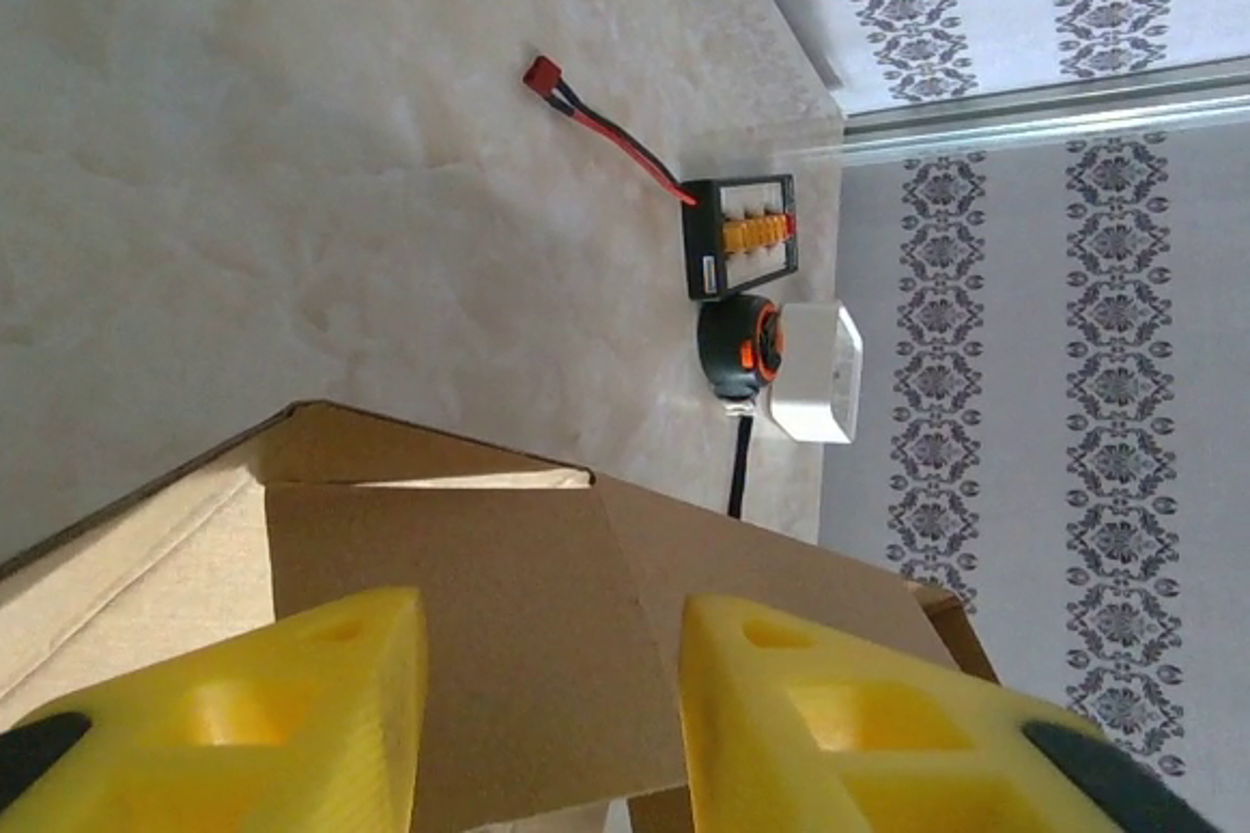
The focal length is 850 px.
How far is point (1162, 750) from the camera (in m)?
0.584
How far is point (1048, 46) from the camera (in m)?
0.664
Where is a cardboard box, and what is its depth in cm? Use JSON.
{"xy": [52, 618], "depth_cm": 18.5}
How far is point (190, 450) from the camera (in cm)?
22.1
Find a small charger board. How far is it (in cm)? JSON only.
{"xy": [741, 220], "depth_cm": 49.0}
